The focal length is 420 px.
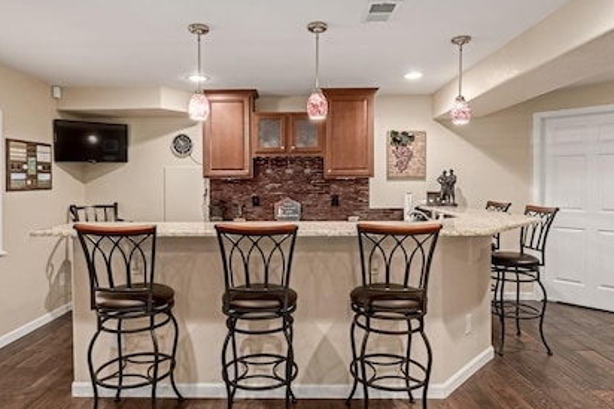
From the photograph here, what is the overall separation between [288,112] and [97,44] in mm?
2198

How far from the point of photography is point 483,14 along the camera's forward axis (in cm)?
257

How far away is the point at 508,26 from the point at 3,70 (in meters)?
4.17

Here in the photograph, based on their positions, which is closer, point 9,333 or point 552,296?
point 9,333

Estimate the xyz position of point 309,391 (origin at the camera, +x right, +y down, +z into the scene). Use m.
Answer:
(0.01, 1.23, 2.83)

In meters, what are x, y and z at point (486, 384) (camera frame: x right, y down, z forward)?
(1.25, 1.25, 3.02)

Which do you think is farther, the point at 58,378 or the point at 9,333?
the point at 9,333

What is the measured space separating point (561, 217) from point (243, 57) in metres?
3.90

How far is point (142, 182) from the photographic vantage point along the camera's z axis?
16.4 feet

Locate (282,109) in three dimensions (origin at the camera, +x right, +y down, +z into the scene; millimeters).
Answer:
(-301, -1145, 4930)

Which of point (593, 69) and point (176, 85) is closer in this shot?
point (593, 69)

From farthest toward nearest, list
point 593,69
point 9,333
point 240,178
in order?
point 240,178 → point 9,333 → point 593,69

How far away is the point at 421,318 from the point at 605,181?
3.41 metres

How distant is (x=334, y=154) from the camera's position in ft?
15.5

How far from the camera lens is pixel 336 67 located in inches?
149

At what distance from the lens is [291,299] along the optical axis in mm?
2425

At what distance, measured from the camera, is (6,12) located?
246cm

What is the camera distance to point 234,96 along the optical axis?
15.2 ft

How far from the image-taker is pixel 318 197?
5.04 m

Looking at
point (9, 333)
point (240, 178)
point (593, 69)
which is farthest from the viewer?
point (240, 178)

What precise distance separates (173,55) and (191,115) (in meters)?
0.86

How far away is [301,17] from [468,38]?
1.28 meters

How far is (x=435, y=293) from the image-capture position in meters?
2.83
